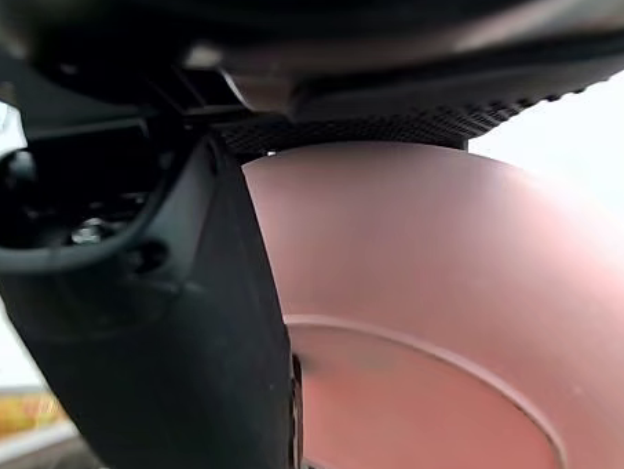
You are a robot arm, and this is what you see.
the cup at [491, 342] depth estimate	9.2 cm
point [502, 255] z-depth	9.2 cm
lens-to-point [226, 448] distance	6.1 cm
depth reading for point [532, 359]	9.3 cm
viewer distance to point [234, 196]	6.8 cm
